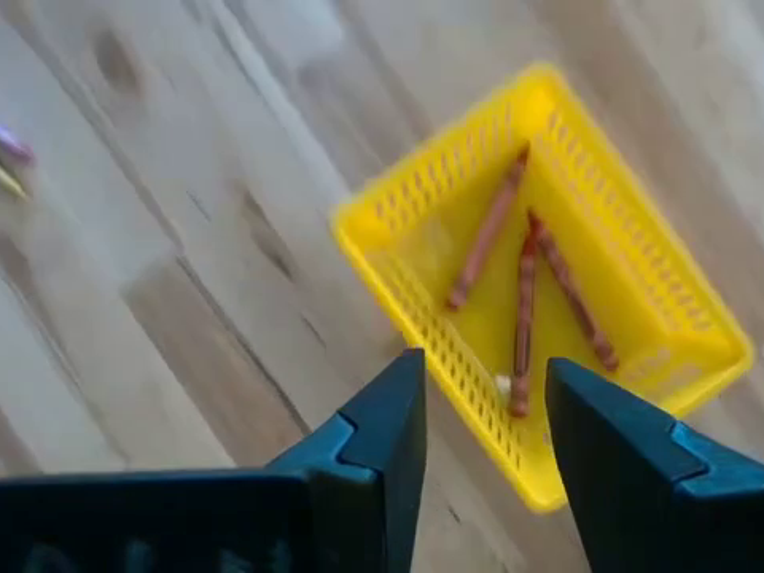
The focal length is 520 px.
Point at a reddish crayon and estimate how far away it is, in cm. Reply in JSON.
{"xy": [495, 217], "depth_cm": 26.1}
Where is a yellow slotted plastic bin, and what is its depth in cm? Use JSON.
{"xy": [406, 225], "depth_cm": 26.2}
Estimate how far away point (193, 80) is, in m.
0.270
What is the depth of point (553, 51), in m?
0.268
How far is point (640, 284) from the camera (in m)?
0.254
